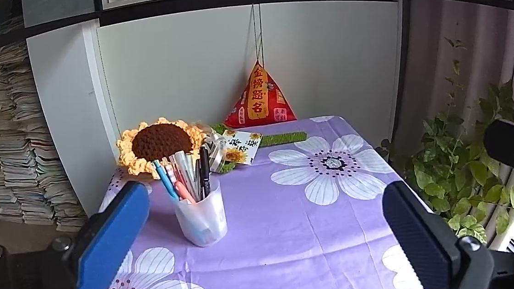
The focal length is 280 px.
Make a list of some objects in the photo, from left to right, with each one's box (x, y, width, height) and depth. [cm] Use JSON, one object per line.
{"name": "crocheted sunflower", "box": [116, 117, 90, 62], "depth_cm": 53.5}
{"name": "white plastic pen cup", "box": [175, 177, 52, 70], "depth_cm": 36.1}
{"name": "pen", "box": [200, 145, 11, 53], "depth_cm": 39.0}
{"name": "red triangular hanging pouch", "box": [225, 62, 71, 66], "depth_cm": 78.8}

